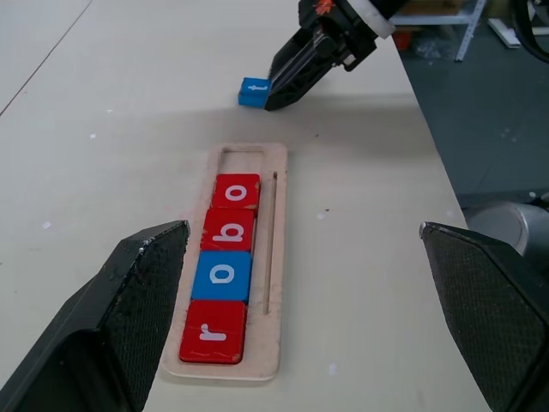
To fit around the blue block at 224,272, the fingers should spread 0.031 meters.
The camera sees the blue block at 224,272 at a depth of 0.192 meters.
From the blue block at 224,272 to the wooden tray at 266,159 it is 0.097 meters.
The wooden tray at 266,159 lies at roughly 0.253 meters from the camera.
